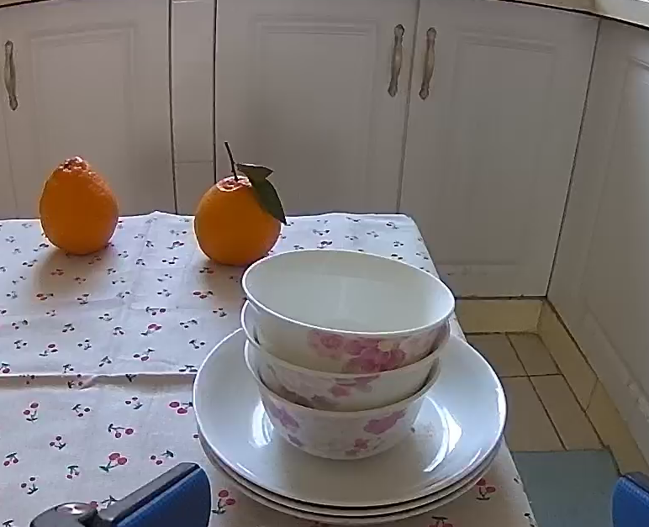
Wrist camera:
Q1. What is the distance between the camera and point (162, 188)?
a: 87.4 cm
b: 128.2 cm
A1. b

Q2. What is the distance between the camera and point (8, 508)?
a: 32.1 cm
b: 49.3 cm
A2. a

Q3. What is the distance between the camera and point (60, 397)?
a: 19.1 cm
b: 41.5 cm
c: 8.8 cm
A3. b

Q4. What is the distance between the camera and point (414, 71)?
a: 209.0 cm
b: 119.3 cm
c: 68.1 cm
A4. b

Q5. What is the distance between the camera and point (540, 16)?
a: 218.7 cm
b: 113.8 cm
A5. b

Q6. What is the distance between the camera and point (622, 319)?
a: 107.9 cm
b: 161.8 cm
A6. a

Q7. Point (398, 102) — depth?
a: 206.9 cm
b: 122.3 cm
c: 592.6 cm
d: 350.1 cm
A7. b

